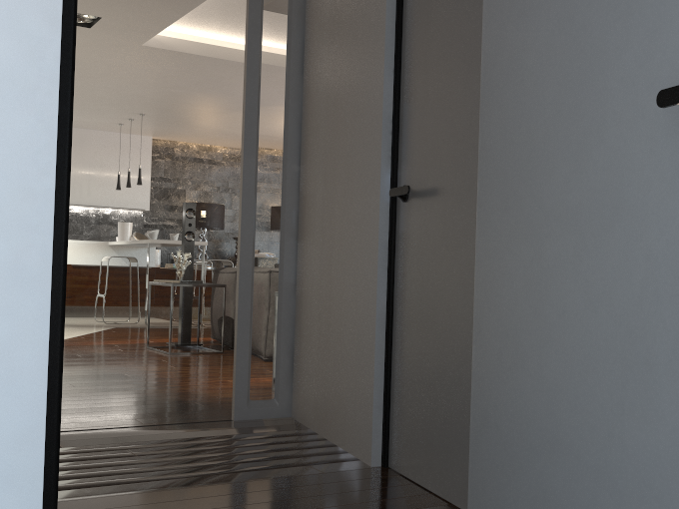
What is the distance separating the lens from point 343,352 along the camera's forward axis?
11.3 feet

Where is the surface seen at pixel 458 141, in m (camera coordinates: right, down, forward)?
(0.36, -0.34, 2.65)

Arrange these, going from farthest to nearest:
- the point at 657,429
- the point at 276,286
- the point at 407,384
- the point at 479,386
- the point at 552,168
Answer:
the point at 276,286, the point at 407,384, the point at 479,386, the point at 552,168, the point at 657,429

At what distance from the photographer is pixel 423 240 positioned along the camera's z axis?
113 inches

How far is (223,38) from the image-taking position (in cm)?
775

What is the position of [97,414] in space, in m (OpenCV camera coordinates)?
(-1.10, 0.73, 4.12)

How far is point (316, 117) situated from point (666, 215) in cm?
270

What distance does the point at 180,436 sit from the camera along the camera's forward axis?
11.9 ft

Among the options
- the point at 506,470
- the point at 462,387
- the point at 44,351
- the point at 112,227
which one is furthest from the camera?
the point at 112,227

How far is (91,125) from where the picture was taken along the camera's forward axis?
38.5 feet

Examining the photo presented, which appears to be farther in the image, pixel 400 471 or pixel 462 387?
pixel 400 471

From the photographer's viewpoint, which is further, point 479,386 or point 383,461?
point 383,461

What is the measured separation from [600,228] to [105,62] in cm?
721

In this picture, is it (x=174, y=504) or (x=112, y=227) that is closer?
(x=174, y=504)

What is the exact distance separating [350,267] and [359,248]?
0.12m

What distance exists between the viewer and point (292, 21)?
13.6 feet

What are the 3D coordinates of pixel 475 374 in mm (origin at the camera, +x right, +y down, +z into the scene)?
(310, 274, 1975)

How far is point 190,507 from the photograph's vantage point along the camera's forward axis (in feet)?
8.34

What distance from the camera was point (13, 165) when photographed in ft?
4.88

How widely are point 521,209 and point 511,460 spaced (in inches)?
20.7

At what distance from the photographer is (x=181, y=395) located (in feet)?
15.7

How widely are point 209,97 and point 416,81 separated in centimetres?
676

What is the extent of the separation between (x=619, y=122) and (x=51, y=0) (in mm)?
986
